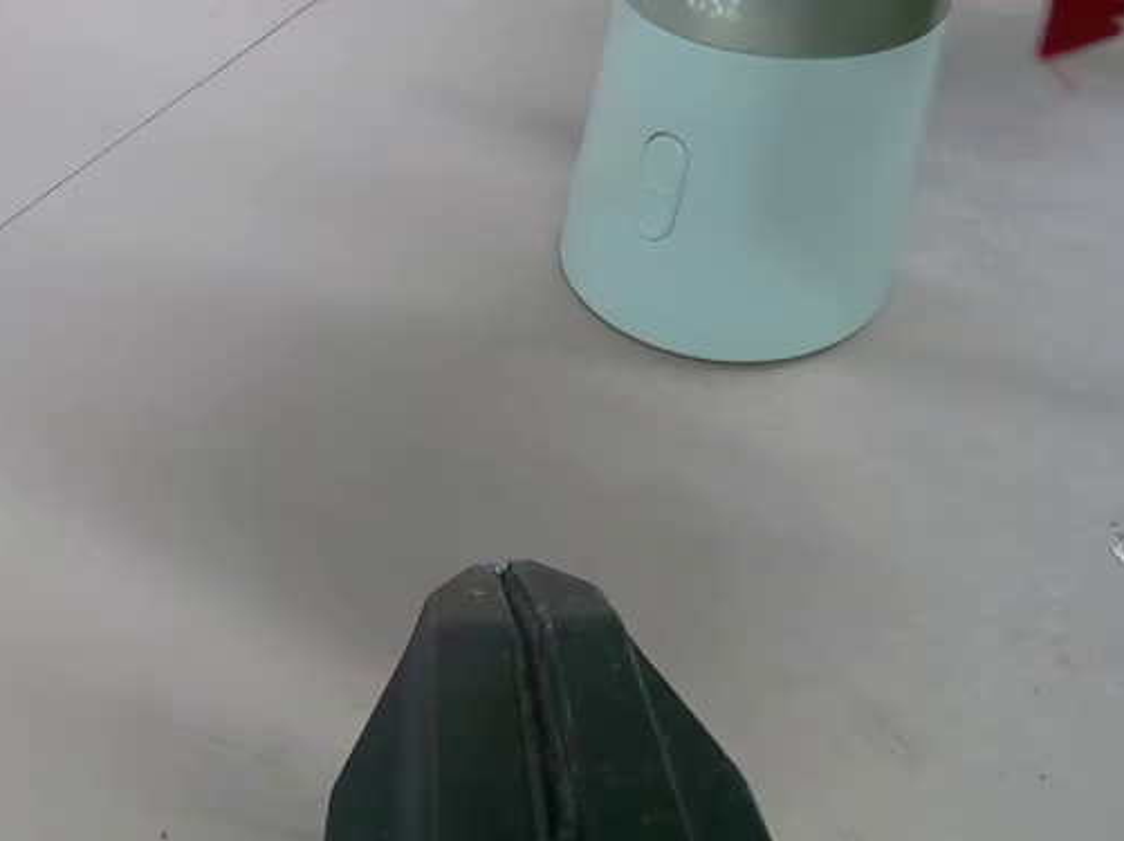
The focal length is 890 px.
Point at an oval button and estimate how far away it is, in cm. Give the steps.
Location: (667, 162)
Edge pixels: (650, 238), (670, 137)
Size in the image = sqrt((670 - 650)^2 + (238 - 137)^2) = 103 px
Physical size: about 2.0 cm
Depth = focal length * physical size / size in the image = 890 * 2.0 / 103 = 17.3 cm
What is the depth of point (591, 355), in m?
0.20
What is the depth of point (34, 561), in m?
0.17
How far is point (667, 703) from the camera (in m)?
0.07
